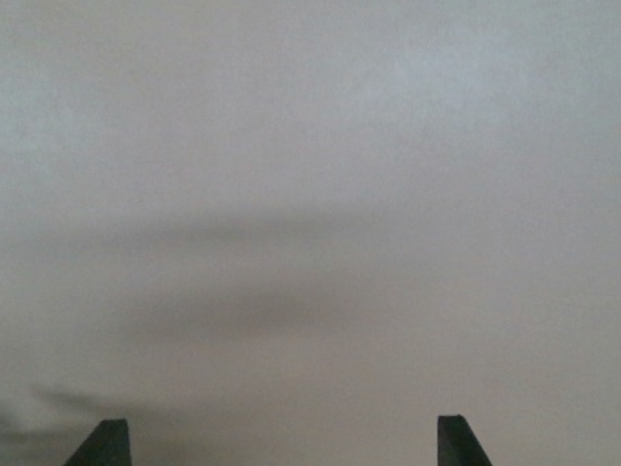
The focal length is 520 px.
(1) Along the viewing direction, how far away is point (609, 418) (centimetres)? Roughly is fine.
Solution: 58 cm.
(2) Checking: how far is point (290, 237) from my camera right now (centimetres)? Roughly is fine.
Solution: 58 cm, roughly.
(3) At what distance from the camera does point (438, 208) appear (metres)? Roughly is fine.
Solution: I'd estimate 0.56 m.
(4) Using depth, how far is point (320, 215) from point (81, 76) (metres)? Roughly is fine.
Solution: Looks like 0.30 m.
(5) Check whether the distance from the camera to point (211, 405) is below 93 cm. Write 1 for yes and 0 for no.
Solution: 1
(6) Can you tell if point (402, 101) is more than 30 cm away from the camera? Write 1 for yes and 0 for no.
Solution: 1
